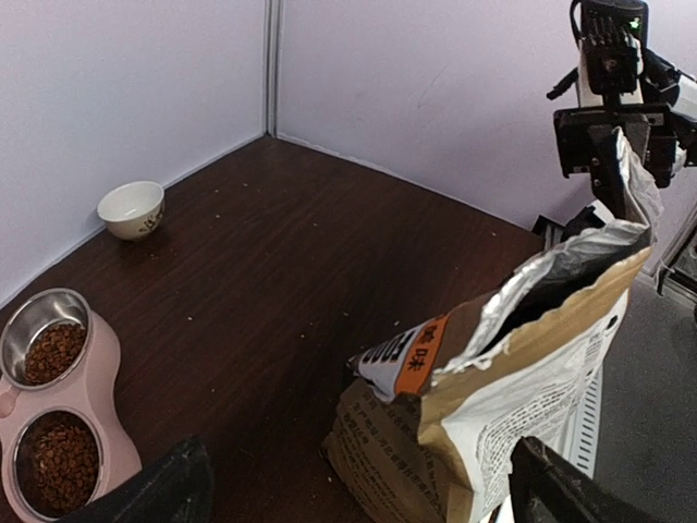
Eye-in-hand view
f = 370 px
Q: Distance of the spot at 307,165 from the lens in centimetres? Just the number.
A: 77
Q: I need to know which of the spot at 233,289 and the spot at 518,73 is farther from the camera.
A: spot at 518,73
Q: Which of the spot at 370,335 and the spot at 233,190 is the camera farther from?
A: spot at 233,190
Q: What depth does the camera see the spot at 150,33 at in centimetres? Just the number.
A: 48
